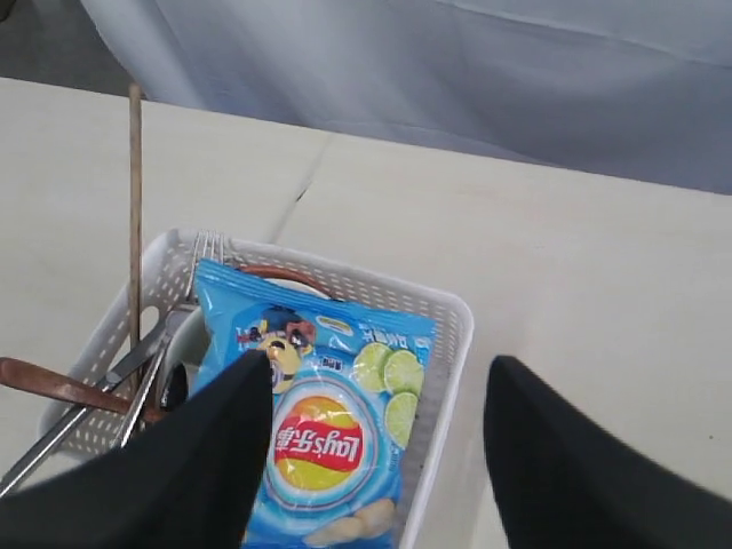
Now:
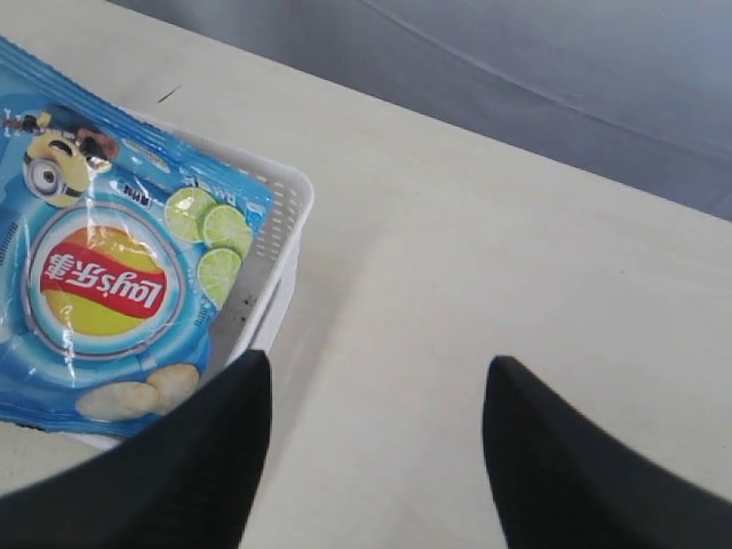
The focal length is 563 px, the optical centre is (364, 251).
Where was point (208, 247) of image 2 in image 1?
[390, 394]
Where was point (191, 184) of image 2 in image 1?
[370, 339]
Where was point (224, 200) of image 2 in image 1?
[398, 346]
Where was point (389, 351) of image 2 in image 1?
hidden
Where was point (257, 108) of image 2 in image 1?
[396, 199]
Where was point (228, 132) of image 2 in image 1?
[373, 227]
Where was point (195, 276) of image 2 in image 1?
[383, 424]
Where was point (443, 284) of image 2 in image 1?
[600, 364]
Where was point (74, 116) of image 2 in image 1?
[282, 312]
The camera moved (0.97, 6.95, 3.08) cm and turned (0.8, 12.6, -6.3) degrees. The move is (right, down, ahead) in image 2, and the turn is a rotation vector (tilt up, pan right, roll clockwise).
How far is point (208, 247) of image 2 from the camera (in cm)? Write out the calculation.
In image 1: (390, 394)
Lens distortion: small
Corrected for the turn = (390, 394) rotated by (-0.8, -12.6, 6.3) degrees = (248, 400)
Disparity in y = 400 - 247 = 153 px
Pixels from centre = 400 - 251 = 149 px
Depth = (focal length * move down - pixels from centre * move ahead) / disparity = (563 * 6.95 - 149 * 3.08) / 153 = (3912.85 - 458.92) / 153 = 3453.93 / 153 = 22.6 cm
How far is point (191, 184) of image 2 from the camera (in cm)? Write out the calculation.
In image 1: (370, 339)
Lens distortion: small
Corrected for the turn = (370, 339) rotated by (-0.8, -12.6, 6.3) degrees = (234, 343)
Disparity in y = 343 - 184 = 159 px
Pixels from centre = 343 - 251 = 92 px
Depth = (focal length * move down - pixels from centre * move ahead) / disparity = (563 * 6.95 - 92 * 3.08) / 159 = (3912.85 - 283.36) / 159 = 3629.49 / 159 = 22.8 cm
